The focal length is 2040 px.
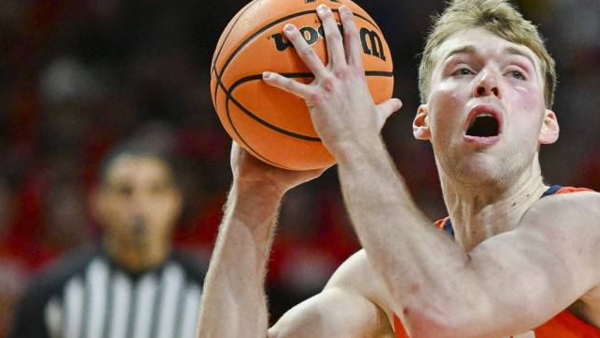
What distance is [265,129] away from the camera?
5970 mm

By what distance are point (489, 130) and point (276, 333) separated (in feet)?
3.39

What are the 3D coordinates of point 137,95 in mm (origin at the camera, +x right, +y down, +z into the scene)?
(-1644, -748, 20736)

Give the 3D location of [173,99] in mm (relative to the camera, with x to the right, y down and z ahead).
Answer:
(-1276, -697, 20639)

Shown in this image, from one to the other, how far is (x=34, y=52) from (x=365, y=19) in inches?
653

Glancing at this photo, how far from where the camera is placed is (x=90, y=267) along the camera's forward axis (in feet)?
35.9

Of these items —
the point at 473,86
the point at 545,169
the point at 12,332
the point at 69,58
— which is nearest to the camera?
the point at 473,86

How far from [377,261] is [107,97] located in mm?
15875

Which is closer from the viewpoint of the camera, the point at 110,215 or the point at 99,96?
the point at 110,215

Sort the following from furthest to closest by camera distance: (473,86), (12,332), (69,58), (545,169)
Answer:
(69,58) → (545,169) → (12,332) → (473,86)

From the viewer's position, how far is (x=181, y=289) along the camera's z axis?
35.7ft

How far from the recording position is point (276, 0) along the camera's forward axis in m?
6.02

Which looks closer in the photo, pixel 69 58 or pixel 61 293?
pixel 61 293

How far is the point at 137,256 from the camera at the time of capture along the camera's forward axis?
36.1 feet

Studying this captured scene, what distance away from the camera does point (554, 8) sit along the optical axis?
68.0 feet

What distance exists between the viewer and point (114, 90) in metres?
21.0

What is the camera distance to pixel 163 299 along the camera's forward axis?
1088cm

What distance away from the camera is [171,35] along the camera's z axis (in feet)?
71.6

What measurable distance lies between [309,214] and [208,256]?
2174 millimetres

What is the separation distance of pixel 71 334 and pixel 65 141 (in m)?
9.26

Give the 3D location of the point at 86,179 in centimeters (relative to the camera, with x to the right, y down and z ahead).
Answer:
(-190, 10, 1822)

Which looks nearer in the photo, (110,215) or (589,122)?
(110,215)

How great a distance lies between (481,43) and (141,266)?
4.94 metres
